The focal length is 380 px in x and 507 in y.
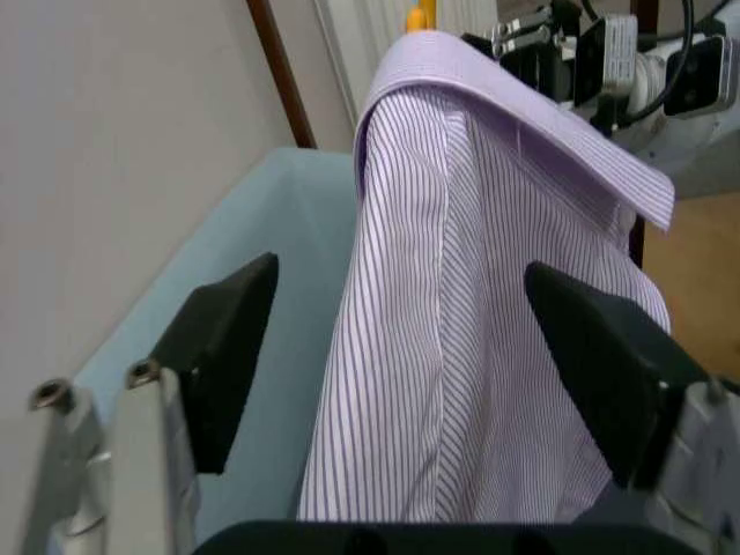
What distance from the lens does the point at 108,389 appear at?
1.685 feet

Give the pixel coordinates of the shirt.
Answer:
[461,346]

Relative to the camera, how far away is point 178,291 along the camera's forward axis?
63.9cm
